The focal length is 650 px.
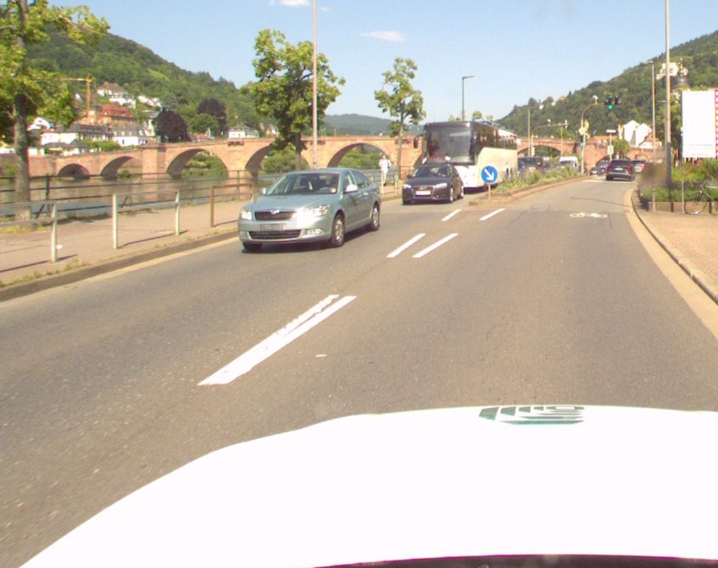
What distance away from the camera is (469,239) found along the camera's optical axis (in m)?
12.3

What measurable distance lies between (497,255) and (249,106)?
18222 mm

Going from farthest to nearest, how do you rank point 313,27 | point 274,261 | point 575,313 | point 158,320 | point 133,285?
point 313,27 > point 274,261 > point 133,285 > point 158,320 > point 575,313

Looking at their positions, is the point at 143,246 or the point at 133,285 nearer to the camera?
the point at 133,285

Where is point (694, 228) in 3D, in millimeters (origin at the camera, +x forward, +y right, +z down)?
(12106, 6783, -971)

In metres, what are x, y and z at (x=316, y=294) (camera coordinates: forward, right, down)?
(8.06, -0.41, 0.09)

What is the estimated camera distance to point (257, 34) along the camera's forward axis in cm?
2452

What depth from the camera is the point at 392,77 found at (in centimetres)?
3590

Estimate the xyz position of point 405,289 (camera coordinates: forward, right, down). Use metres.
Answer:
(7.99, 0.61, 0.06)

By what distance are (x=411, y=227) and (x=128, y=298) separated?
24.3 feet

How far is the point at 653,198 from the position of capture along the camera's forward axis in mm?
16166

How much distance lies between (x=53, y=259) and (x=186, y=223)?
5601 mm

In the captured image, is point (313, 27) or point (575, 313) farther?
point (313, 27)

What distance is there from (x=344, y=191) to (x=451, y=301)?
623cm

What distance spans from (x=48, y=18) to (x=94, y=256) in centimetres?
638

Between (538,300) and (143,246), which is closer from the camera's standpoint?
(538,300)

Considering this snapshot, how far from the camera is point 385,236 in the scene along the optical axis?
13.4 metres

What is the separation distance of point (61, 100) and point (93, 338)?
10.3 metres

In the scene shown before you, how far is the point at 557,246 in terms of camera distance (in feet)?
35.2

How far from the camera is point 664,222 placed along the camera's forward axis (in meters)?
13.3

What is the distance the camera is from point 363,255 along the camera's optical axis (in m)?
11.0

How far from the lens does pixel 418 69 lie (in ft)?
118

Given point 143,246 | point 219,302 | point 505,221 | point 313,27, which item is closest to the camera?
point 219,302
